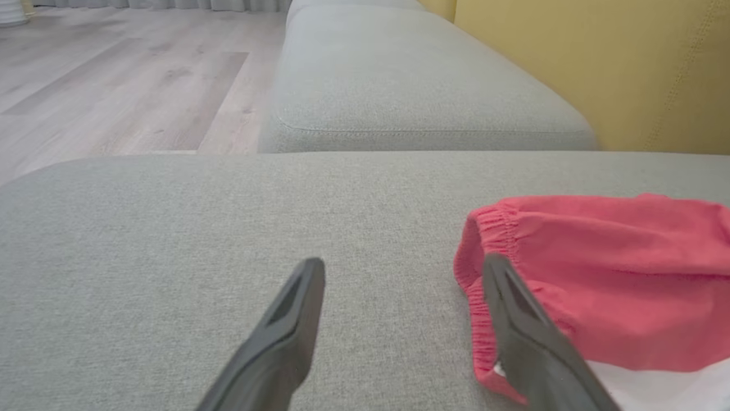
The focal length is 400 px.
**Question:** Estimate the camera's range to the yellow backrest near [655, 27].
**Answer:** approx. 0.586m

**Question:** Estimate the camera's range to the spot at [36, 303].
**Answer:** approx. 0.249m

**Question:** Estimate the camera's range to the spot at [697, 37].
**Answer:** approx. 0.534m

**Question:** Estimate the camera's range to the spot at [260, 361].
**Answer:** approx. 0.073m

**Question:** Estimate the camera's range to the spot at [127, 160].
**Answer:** approx. 0.430m

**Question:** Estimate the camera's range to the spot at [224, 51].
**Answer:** approx. 2.328m

